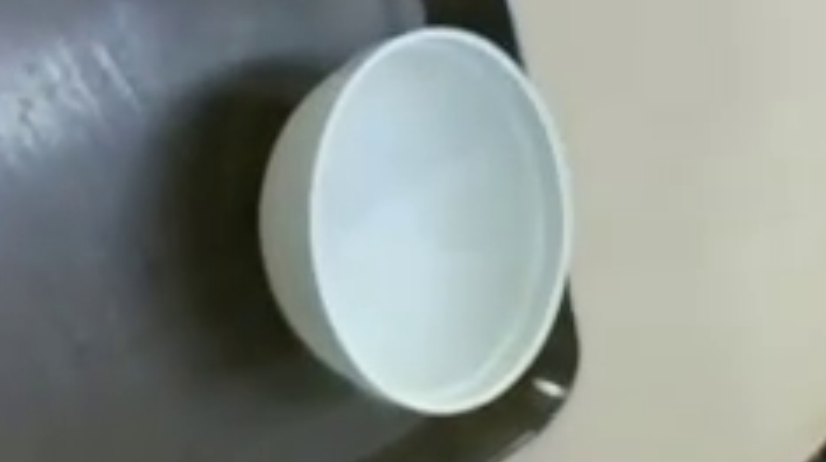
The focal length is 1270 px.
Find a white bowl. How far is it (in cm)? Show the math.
Position in the image: (414, 187)
Endpoints: (414, 33), (414, 407)
Span in pixels = 407 - 33 = 374 px
True span ≈ 11.1 cm
Distance from the camera = focal length · true span / span in pixels = 1270 · 11.1 / 374 = 37.7 cm
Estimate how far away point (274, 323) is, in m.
0.389
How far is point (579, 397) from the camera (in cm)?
51.0
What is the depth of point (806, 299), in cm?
66.0
